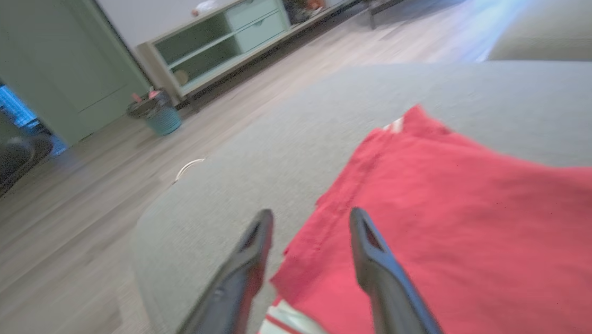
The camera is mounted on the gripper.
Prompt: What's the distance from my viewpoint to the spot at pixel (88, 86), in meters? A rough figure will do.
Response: About 2.78 meters.

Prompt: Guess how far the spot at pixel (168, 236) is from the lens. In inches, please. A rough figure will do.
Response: About 12 inches.

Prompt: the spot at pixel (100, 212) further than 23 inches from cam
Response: Yep.

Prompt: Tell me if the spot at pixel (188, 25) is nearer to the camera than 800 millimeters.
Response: Nope.

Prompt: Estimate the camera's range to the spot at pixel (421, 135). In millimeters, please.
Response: About 188 millimeters.

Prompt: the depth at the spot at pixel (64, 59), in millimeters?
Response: About 2612 millimeters.

